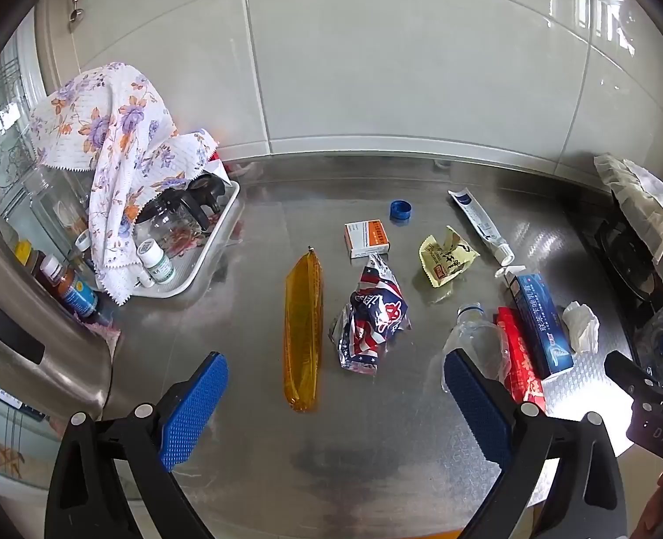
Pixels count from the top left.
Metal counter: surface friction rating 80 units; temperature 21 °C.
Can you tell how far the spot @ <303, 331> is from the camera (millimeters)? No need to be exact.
Somewhere near 266 mm.
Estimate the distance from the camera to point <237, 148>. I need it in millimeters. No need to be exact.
The camera is 440 mm from point <237, 148>.
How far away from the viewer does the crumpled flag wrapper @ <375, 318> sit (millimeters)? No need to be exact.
228 mm from the camera.
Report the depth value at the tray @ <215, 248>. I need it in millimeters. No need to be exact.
377 mm, roughly.
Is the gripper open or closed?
The gripper is open, with its two jaws spread apart.
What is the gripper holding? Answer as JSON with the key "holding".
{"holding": null}
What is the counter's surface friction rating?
The counter's surface friction rating is 80 units.
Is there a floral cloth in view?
Yes, a floral cloth is draped at the left.
